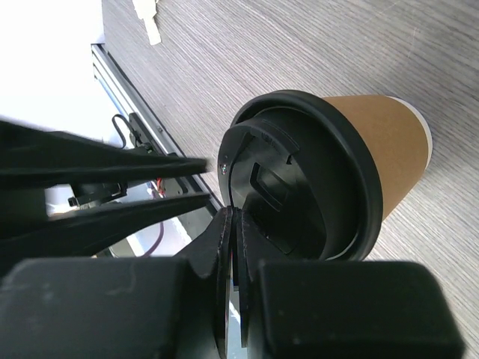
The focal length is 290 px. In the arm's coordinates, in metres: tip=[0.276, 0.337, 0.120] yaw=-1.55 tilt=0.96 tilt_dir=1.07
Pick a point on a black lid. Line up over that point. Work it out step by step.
Black lid: pixel (296, 166)
Going straight down, the gripper lands at: (238, 213)
Gap right in the picture ≈ 0.040 m
Gap up in the picture ≈ 0.041 m
Picture right, in the arm's axes = (cos(yaw), sin(yaw)) = (cos(-1.55), sin(-1.55)) = (0.021, -1.000)
Picture up, in the arm's axes = (-sin(yaw), cos(yaw)) = (1.000, 0.021)
Move = gap right × picture right + gap up × picture up = 0.040 × (0.021, -1.000) + 0.041 × (1.000, 0.021) = (0.042, -0.039) m
Goal = tip + move = (0.276, 0.337) + (0.042, -0.039) = (0.318, 0.298) m
Distance to move = √(0.042² + (-0.039)²) = 0.057 m
Lined up before the move (within 0.02 m)? 0.057 ≥ 0.02, so no
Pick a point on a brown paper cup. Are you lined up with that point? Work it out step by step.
Brown paper cup: pixel (394, 132)
Going straight down, the gripper lands at: (238, 213)
Gap right in the picture ≈ 0.047 m
Gap up in the picture ≈ 0.045 m
Picture right, in the arm's axes = (cos(yaw), sin(yaw)) = (cos(-1.55), sin(-1.55)) = (0.021, -1.000)
Picture up, in the arm's axes = (-sin(yaw), cos(yaw)) = (1.000, 0.021)
Move = gap right × picture right + gap up × picture up = 0.047 × (0.021, -1.000) + 0.045 × (1.000, 0.021) = (0.046, -0.046) m
Goal = tip + move = (0.276, 0.337) + (0.046, -0.046) = (0.322, 0.291) m
Distance to move = √(0.046² + (-0.046)²) = 0.065 m
Lined up (within 0.02 m)? 0.065 ≥ 0.02, so no
